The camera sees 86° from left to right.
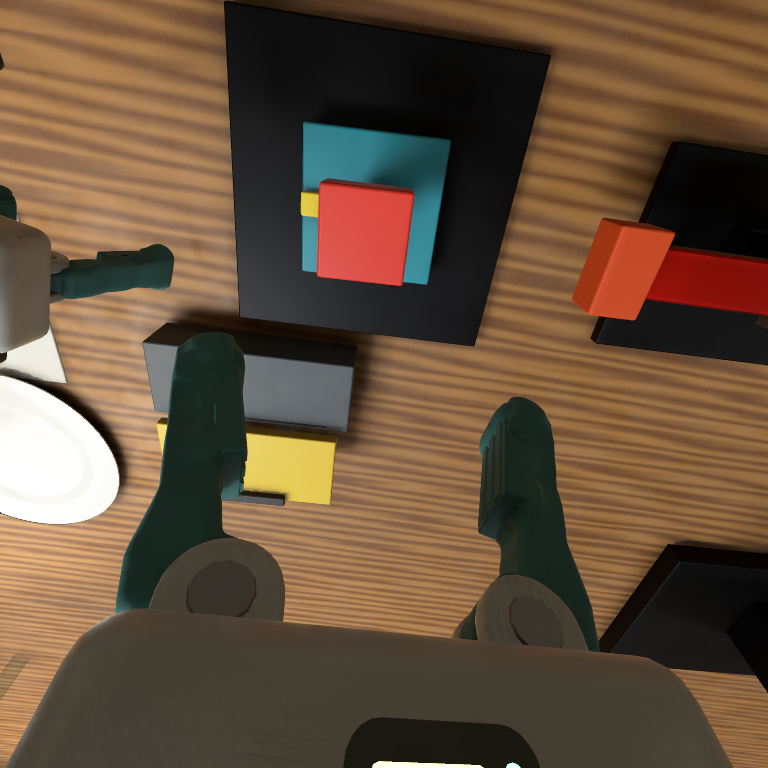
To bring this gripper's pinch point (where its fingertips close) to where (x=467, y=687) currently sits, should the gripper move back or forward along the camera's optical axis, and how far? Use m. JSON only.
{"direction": "back", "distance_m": 0.080}

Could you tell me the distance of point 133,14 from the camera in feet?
1.00

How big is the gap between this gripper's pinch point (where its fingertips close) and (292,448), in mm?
319

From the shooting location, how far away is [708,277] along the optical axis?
0.28 metres

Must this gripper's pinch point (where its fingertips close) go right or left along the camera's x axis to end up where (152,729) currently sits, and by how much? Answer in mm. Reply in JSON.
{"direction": "left", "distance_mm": 16}

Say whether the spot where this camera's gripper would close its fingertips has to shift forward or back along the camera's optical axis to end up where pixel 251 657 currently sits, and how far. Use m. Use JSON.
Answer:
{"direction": "back", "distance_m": 0.083}

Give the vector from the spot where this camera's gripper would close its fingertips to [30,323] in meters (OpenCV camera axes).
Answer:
(-0.139, -0.028, 0.043)

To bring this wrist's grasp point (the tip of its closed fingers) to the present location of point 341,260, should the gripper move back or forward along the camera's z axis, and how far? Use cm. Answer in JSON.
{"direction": "forward", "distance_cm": 11.7}

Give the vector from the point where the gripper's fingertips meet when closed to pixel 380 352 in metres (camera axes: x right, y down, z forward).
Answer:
(0.000, -0.037, 0.319)

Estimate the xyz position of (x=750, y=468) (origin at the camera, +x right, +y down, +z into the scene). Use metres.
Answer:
(0.461, 0.106, 0.517)

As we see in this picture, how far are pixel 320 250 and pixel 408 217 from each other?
53mm

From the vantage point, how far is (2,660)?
2.536 feet

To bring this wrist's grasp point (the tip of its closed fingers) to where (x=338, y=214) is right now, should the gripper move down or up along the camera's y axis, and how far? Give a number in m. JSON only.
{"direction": "up", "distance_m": 0.097}

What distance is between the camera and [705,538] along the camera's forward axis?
582 mm

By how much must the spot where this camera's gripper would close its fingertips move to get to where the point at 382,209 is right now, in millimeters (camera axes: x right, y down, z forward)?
(3, -99, 103)

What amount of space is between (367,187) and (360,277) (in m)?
0.05

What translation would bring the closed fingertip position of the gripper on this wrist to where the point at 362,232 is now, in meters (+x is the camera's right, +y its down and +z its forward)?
(-0.009, -0.089, 0.109)

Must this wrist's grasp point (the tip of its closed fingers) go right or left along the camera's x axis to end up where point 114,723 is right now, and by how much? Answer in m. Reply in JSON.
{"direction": "left", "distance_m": 0.019}

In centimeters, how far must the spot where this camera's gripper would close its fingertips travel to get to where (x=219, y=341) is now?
4.5

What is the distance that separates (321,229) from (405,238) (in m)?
0.05
